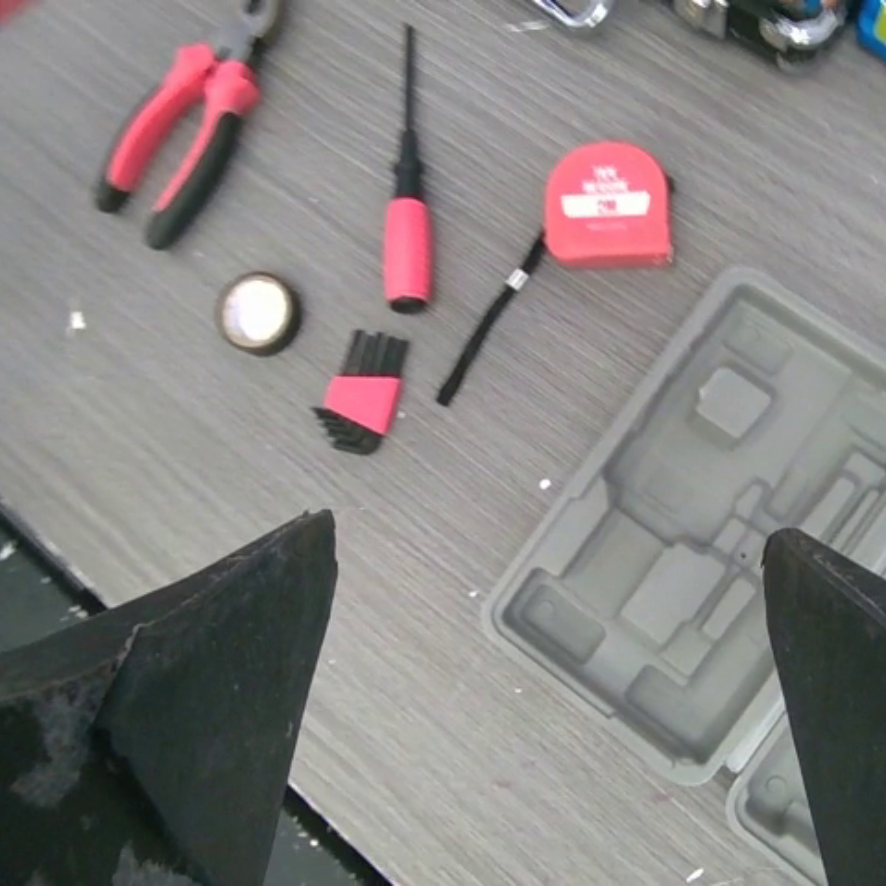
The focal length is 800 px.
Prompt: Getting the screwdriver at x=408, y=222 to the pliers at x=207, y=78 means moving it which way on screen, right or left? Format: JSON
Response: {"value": "left"}

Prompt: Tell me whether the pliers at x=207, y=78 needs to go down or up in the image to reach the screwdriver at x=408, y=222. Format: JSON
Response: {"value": "down"}

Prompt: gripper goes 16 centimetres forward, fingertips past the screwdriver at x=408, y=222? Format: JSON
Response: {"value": false}

